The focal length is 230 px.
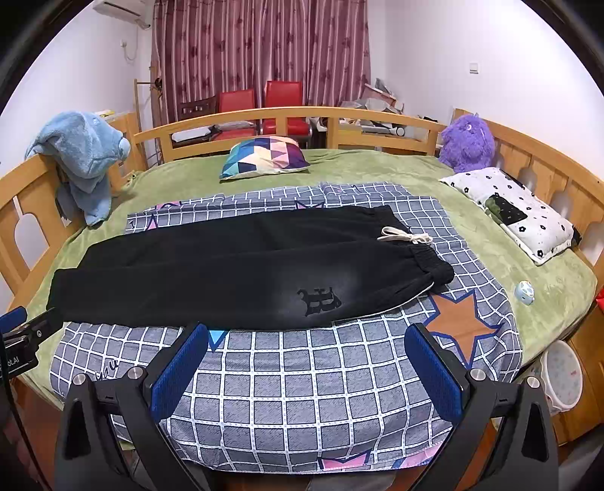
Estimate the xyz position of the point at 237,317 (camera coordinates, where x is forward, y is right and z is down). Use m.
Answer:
(0.361, -0.113, 0.099)

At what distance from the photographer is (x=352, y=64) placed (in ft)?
6.149

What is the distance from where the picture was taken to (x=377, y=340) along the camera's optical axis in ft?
1.110

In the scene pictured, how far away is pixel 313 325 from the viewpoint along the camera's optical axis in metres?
0.363

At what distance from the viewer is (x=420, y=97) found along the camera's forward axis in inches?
59.44

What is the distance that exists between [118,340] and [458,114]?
1890mm

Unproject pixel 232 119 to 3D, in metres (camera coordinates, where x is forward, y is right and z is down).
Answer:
(1.005, -0.380, -0.711)

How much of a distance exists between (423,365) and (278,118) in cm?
124.0

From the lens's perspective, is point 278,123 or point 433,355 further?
point 278,123

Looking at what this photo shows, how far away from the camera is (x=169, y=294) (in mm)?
380

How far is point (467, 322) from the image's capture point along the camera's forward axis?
0.348 m

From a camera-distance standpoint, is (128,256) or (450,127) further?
(450,127)

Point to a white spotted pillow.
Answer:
[517, 212]

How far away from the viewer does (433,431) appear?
22.6 centimetres

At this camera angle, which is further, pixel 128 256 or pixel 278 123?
pixel 278 123

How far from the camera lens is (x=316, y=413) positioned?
0.834 ft

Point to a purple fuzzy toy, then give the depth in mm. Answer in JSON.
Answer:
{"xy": [468, 144], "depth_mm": 928}

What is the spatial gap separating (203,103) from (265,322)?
249.1cm

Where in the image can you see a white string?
(406, 236)

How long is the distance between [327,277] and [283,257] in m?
0.094
